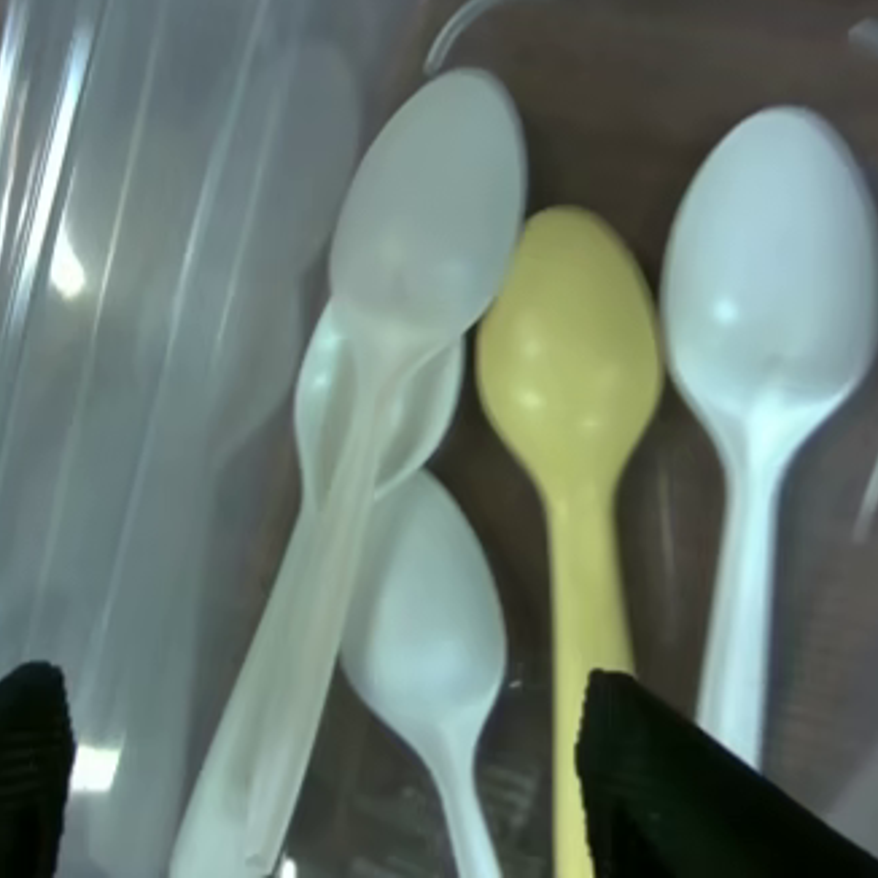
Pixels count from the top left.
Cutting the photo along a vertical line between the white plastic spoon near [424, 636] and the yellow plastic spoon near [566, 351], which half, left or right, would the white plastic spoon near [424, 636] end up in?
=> left
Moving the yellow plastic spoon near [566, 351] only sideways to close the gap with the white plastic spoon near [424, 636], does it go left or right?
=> left
